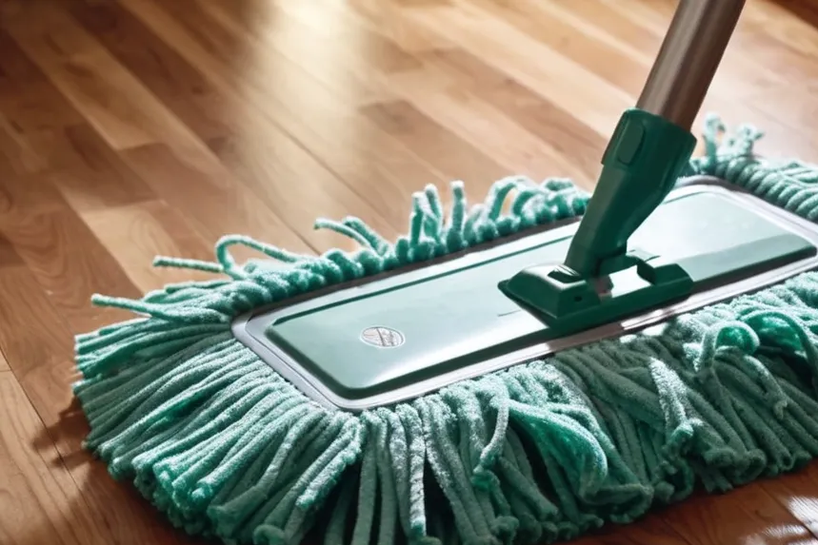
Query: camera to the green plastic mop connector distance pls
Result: around 1.30 m
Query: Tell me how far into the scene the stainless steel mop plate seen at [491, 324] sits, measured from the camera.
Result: around 1.27 m
